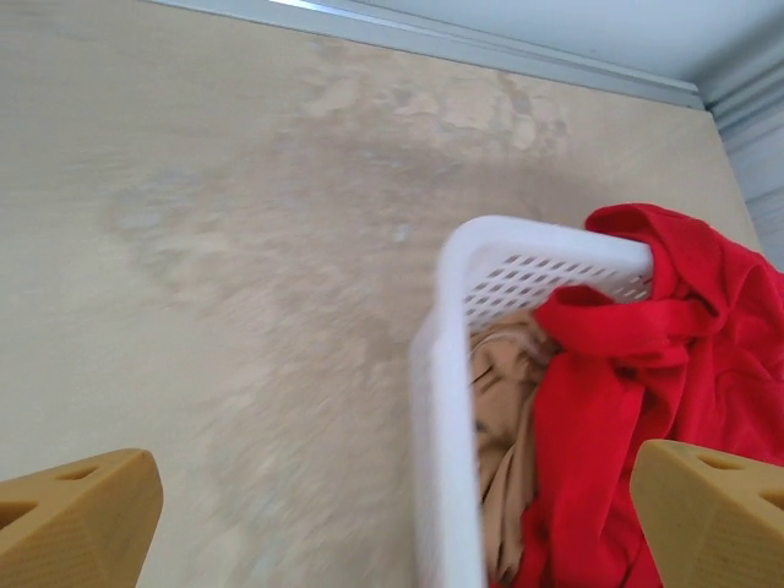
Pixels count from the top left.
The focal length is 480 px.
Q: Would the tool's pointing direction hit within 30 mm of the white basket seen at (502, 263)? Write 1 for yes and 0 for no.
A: 0
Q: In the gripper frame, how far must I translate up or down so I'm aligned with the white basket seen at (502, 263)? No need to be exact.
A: Down 23 mm.
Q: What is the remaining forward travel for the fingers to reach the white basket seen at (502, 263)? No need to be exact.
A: 158 mm.
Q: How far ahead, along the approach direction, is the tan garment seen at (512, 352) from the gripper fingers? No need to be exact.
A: 169 mm.
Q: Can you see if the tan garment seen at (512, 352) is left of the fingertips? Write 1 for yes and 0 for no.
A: 0
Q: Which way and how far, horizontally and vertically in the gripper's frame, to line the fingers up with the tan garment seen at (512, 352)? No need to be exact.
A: Right 72 mm, down 84 mm.
